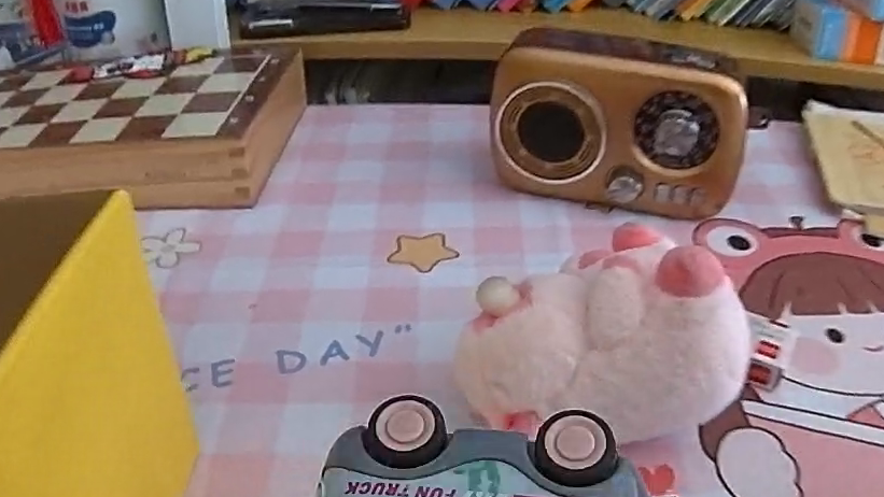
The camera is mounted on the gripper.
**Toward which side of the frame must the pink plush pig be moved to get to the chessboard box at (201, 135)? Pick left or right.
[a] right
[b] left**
b

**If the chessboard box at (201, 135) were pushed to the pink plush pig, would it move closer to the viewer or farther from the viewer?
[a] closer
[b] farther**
a

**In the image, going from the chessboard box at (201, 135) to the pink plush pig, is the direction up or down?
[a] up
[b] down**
b

